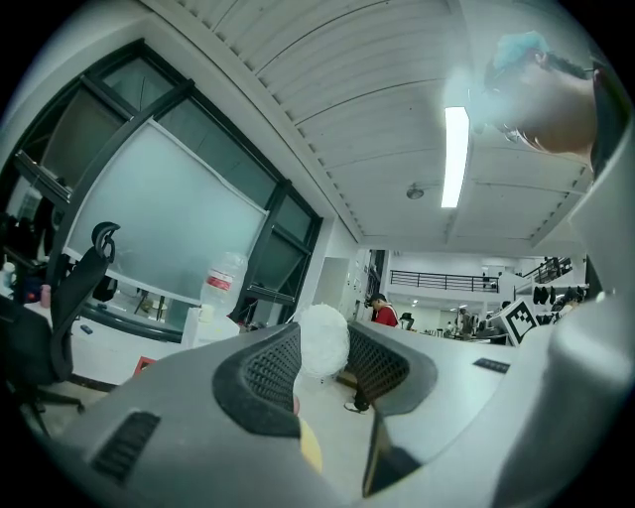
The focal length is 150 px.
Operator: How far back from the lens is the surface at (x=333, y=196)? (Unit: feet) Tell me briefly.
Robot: Somewhere near 7.7 ft.
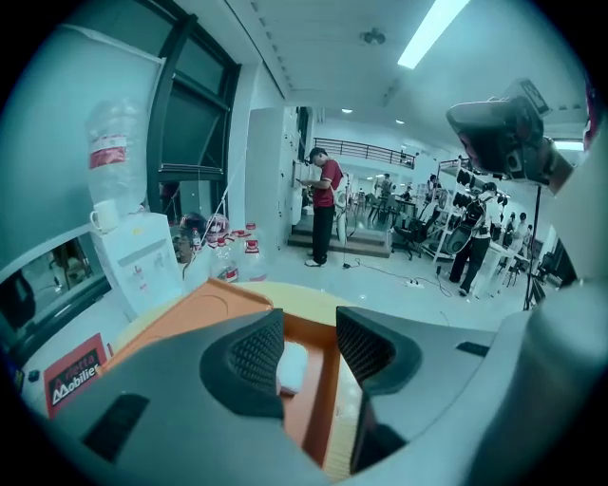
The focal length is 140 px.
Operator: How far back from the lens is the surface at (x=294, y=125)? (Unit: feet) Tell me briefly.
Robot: Somewhere near 5.5 ft.
